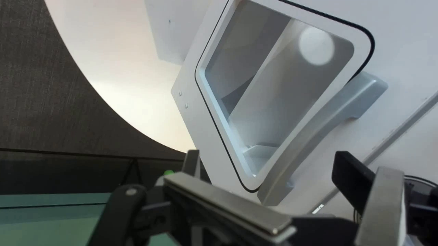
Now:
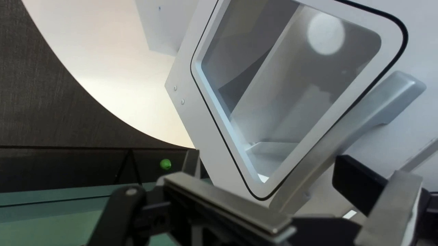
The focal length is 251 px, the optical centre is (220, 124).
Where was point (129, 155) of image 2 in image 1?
[134, 165]
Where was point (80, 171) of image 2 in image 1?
[85, 178]
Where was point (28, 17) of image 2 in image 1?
[48, 28]
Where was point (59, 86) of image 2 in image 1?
[71, 94]
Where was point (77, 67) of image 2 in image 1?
[92, 72]
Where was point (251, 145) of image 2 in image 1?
[248, 148]
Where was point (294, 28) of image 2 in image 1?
[287, 39]
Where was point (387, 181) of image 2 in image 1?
on the gripper
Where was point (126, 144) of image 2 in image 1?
[132, 153]
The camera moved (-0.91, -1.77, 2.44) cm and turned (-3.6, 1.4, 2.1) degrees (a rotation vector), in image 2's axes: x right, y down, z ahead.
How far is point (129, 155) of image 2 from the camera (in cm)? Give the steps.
Same point in image 1: (134, 165)
Lens distortion: small
With the camera's turn undone = (134, 165) rotated by (3.6, -1.4, -2.1) degrees = (129, 152)
Disparity in y = 152 - 155 = -3 px, too small to triangulate
Depth by eye: about 158.4 cm
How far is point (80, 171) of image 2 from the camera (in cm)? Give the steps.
Same point in image 1: (85, 178)
Lens distortion: small
With the camera's turn undone = (85, 178) rotated by (3.6, -1.4, -2.1) degrees = (80, 167)
Disparity in y = 167 - 171 = -4 px, too small to triangulate
Depth by eye: about 150.7 cm
